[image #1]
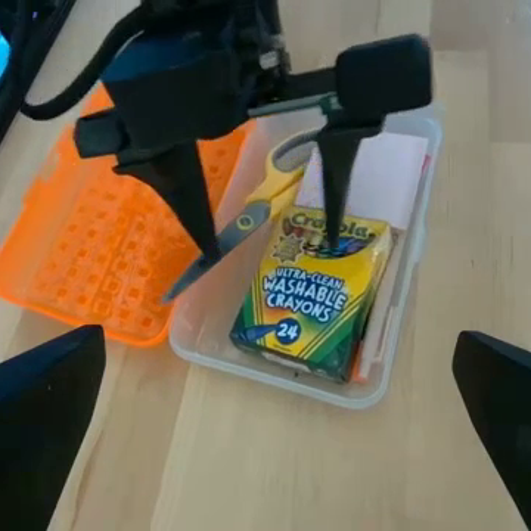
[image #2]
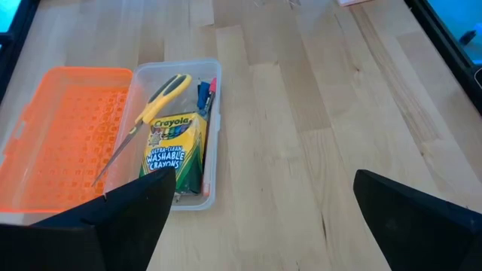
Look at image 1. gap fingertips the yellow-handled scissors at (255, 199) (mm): 233
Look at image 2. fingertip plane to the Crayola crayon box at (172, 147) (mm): 175
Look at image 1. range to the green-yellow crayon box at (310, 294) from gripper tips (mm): 179
